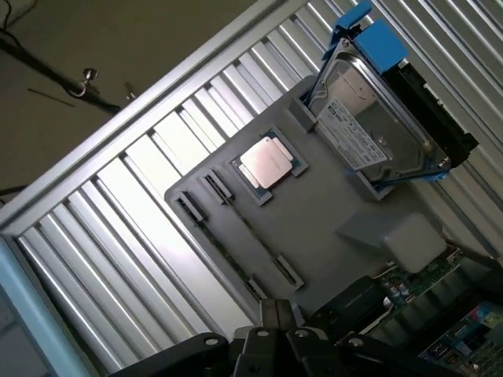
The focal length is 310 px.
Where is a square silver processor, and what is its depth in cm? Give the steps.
Pixel: (266, 162)
Edge pixels: (246, 179), (284, 147)
Span in pixels = sqrt((284 - 246)^2 + (179 - 147)^2) = 50 px
Physical span: about 5.0 cm
Distance from the camera = focal length * physical span / span in pixels = 310 * 5.0 / 50 = 31.0 cm
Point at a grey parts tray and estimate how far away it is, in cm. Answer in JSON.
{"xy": [271, 239], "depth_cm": 32.1}
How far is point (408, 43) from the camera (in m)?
0.340
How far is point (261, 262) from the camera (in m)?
0.320
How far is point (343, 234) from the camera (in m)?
0.290
